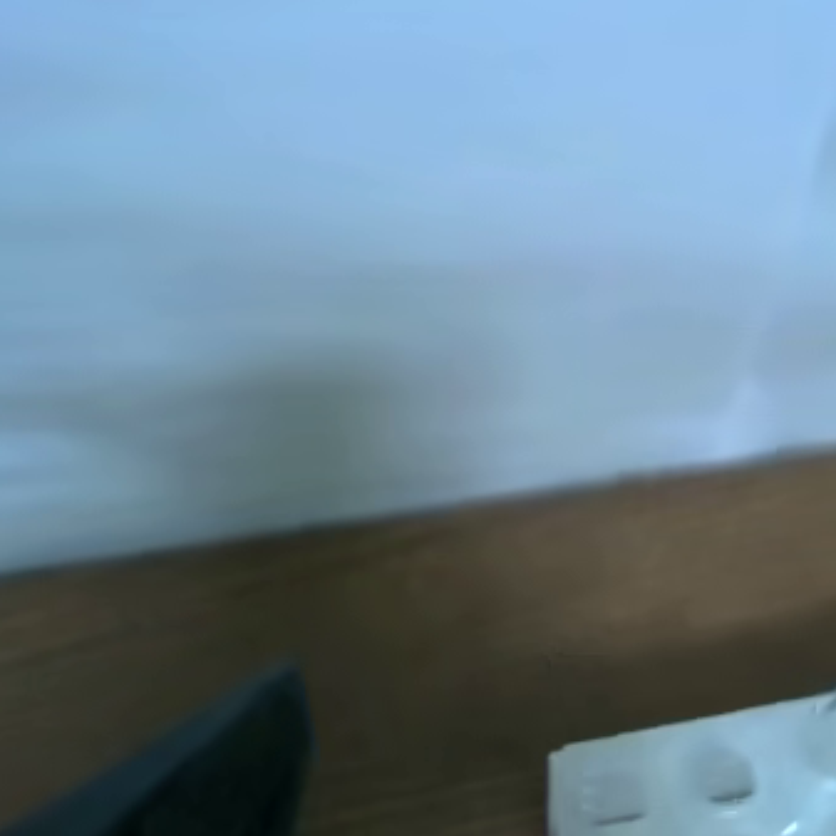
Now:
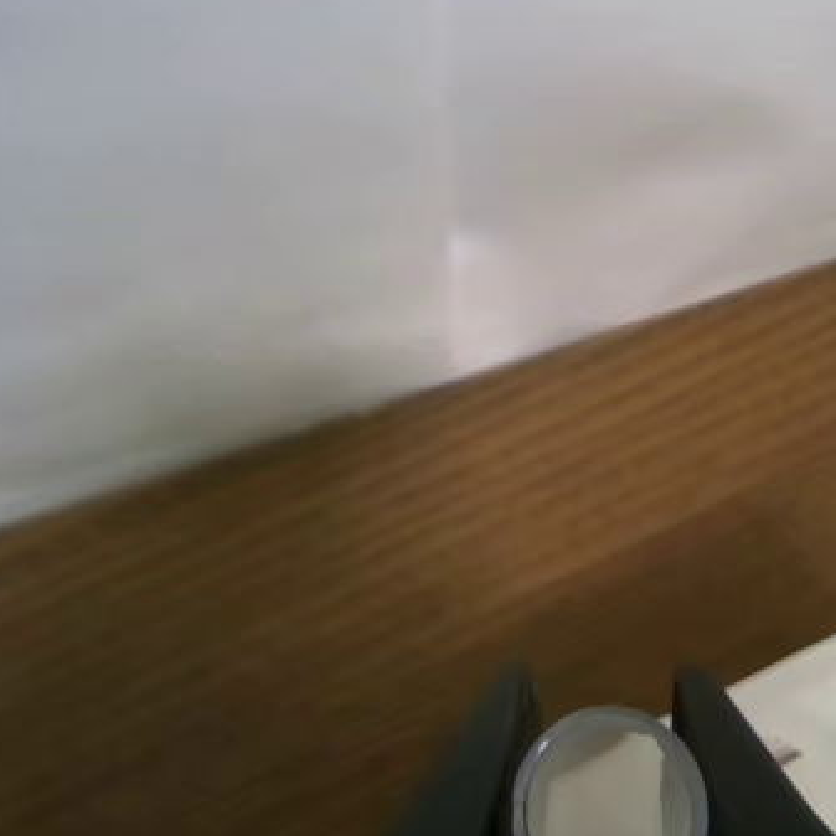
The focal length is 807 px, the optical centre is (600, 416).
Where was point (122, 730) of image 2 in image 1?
[494, 650]
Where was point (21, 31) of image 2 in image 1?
[560, 260]
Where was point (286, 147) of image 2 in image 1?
[661, 321]
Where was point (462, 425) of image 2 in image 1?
[710, 496]
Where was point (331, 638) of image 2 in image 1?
[620, 621]
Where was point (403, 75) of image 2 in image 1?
[738, 288]
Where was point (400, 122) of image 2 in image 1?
[728, 312]
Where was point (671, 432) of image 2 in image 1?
out of view
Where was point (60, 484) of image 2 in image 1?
[460, 489]
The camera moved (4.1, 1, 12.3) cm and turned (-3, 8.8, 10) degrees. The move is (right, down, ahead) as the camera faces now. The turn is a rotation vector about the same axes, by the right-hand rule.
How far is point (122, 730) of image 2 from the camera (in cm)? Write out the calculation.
In image 1: (494, 650)
Lens distortion: small
With the camera's turn undone = (494, 650) rotated by (3, -8.8, -10) degrees = (407, 637)
Disparity in x = 407 - 122 = 285 px
Pixels from centre = 407 - 600 = -193 px
Depth = (focal length * move right - pixels from centre * move ahead) / disparity = (807 * 4.1 - (-193) * 12.3) / 285 = (3308.7 - (-2373.9)) / 285 = 5682.6 / 285 = 19.9 cm
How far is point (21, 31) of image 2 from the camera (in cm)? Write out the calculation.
In image 1: (560, 260)
Lens distortion: small
With the camera's turn undone = (560, 260) rotated by (3, -8.8, -10) degrees = (402, 233)
Disparity in x = 402 - 21 = 381 px
Pixels from centre = 402 - 600 = -198 px
Depth = (focal length * move right - pixels from centre * move ahead) / disparity = (807 * 4.1 - (-198) * 12.3) / 381 = (3308.7 - (-2435.4)) / 381 = 5744.1 / 381 = 15.1 cm
